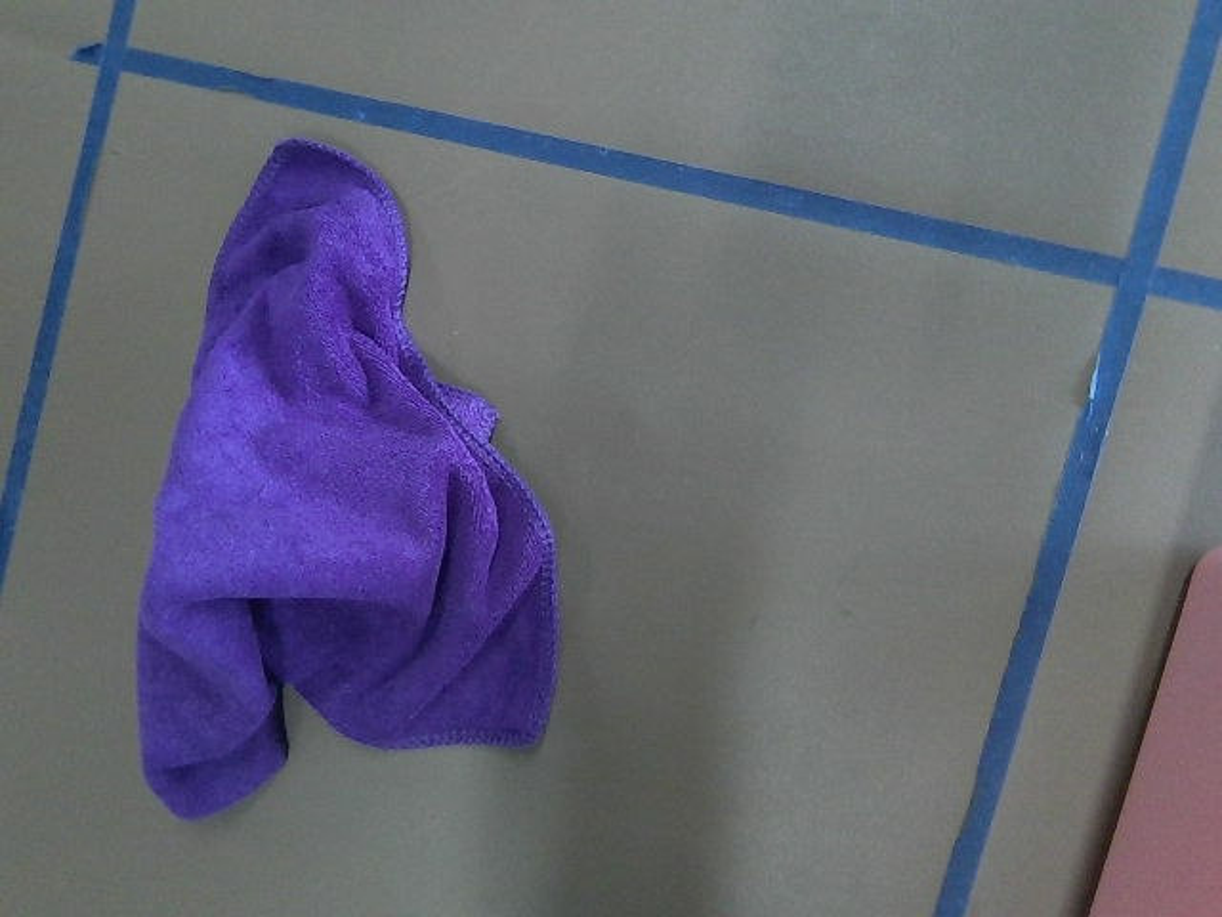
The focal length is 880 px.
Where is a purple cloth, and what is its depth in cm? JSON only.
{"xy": [354, 554], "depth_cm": 28.3}
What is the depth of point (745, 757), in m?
0.32
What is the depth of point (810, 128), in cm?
31.4
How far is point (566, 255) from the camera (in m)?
0.33
